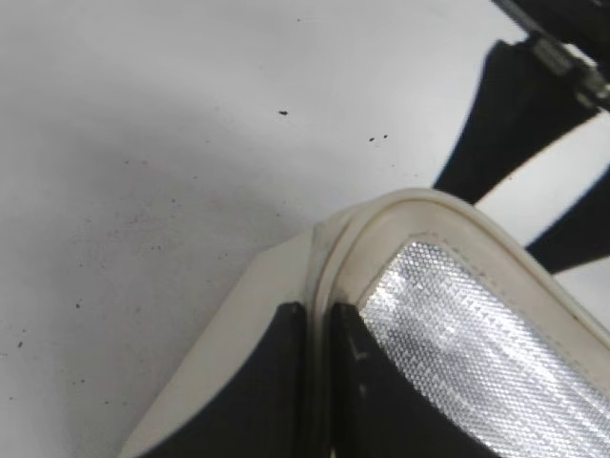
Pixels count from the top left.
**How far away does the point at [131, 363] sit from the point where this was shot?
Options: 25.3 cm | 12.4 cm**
25.3 cm

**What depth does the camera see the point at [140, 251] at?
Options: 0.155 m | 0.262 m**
0.262 m

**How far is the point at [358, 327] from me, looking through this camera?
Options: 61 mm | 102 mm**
102 mm

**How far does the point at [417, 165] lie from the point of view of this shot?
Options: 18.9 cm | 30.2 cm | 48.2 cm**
30.2 cm

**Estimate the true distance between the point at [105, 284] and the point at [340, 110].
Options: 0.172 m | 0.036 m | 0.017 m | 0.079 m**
0.172 m

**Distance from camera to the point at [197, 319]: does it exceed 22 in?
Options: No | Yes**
No

